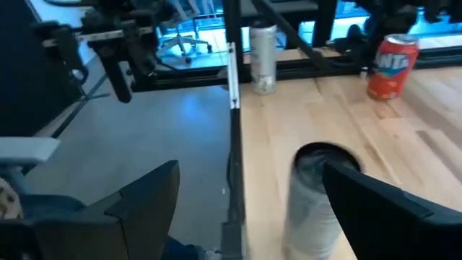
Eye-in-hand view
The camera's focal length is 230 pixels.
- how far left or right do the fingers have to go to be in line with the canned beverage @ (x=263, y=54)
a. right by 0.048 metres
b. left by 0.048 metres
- a. right by 0.048 metres
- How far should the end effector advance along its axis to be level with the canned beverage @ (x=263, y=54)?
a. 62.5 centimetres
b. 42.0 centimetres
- b. 42.0 centimetres
